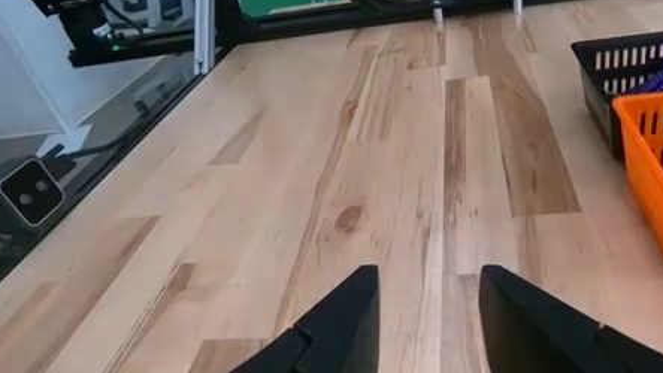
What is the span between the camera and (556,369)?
0.065 meters

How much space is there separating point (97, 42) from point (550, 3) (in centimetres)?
67.3

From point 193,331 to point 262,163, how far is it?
0.594ft

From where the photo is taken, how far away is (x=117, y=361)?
0.920 ft

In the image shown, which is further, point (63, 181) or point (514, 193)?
point (63, 181)

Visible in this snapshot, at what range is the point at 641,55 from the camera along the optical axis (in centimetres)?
35.7

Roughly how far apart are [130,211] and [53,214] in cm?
6.1

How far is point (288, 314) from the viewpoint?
10.97 inches

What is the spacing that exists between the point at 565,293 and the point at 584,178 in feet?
0.351

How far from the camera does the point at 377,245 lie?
30.8 cm

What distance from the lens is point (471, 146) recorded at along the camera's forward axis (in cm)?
37.8

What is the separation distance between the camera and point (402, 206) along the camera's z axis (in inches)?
13.21

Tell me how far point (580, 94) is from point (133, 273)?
38.5cm

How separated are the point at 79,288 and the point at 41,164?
0.122 metres

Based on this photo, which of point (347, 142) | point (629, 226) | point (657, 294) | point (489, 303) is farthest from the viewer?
point (347, 142)

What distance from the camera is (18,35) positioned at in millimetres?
1894

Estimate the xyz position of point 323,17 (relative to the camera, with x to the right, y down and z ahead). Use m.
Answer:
(-0.009, -0.241, 0.706)

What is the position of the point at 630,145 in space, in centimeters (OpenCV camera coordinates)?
(17.3, -2.4, 26.3)

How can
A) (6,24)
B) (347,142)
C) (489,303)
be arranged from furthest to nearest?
(6,24) > (347,142) > (489,303)

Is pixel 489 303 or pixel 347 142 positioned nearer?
pixel 489 303

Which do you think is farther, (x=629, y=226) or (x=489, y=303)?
(x=629, y=226)

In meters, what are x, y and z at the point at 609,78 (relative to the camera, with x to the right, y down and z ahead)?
(0.221, -0.086, 0.364)

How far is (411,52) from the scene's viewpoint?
57.5 cm
